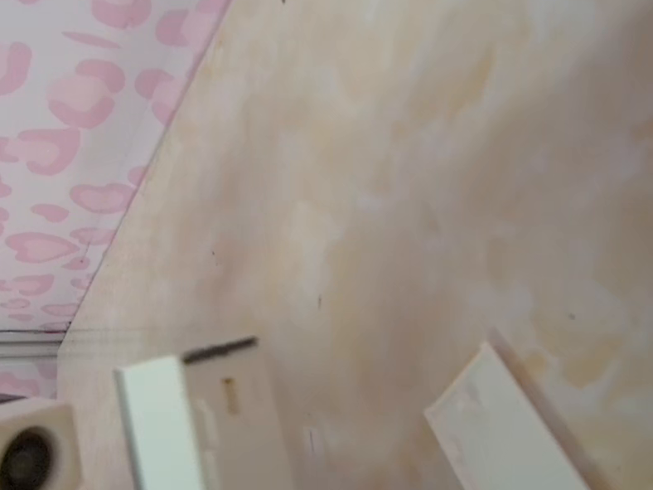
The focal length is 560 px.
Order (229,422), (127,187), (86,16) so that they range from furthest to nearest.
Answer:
(127,187) → (86,16) → (229,422)

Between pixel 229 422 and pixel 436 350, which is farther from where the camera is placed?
pixel 436 350

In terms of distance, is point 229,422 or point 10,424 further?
point 10,424

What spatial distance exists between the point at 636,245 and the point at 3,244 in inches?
23.25

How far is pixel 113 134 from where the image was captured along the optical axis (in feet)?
1.425

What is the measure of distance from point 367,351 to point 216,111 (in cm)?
17.2

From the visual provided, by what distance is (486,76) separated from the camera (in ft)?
0.498

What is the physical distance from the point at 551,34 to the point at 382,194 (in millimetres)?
66

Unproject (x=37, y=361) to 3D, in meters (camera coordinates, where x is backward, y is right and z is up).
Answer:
(-0.805, -0.447, -0.168)

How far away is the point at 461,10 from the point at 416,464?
120 mm

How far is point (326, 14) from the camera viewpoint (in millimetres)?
215

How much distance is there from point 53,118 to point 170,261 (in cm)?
15.5

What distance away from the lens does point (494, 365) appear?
14.6cm

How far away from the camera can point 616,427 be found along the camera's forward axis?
0.122m

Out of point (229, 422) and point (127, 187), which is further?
point (127, 187)

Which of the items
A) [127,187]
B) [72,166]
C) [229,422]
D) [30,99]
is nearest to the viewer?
[229,422]

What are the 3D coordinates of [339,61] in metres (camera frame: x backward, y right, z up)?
(-0.207, 0.003, 0.064)

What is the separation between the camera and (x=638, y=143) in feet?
0.396

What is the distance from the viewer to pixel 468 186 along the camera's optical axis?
15.5 cm

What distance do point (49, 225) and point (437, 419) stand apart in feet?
1.610

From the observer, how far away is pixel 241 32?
0.279 meters

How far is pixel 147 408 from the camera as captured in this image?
4.61 inches

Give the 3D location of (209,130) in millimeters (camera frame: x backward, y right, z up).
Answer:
(-311, -69, 62)
